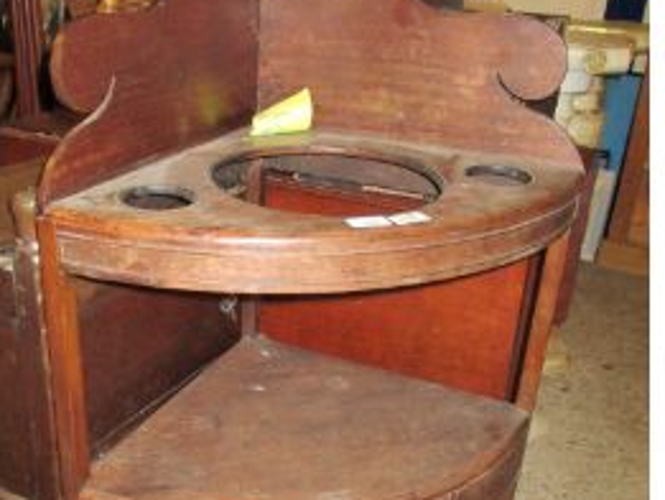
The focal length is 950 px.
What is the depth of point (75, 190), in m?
0.99
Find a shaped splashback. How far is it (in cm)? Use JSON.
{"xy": [294, 34], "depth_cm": 128.4}
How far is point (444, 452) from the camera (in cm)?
119.3
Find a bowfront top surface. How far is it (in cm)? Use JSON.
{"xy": [309, 248], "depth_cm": 90.0}
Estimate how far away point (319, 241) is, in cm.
89.9
